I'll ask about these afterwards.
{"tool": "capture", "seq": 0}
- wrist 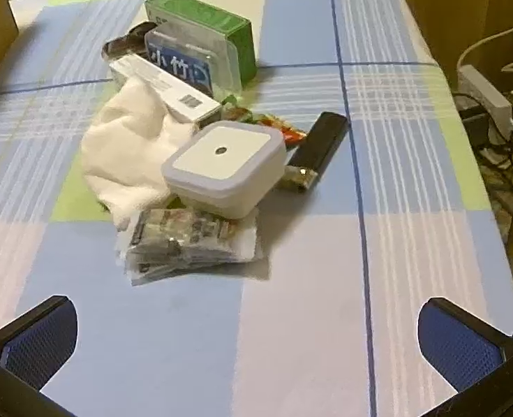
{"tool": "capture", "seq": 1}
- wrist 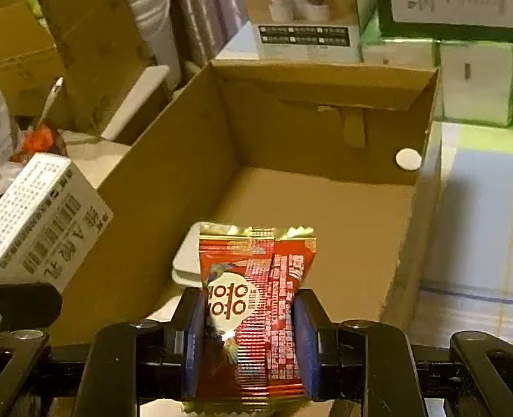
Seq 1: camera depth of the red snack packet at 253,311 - 14 cm.
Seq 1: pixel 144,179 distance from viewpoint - 41 cm.
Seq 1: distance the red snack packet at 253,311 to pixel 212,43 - 176 cm.
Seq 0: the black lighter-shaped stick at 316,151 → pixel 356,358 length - 16 cm.
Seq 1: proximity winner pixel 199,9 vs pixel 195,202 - Pixel 195,202.
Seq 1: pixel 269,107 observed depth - 48 cm.
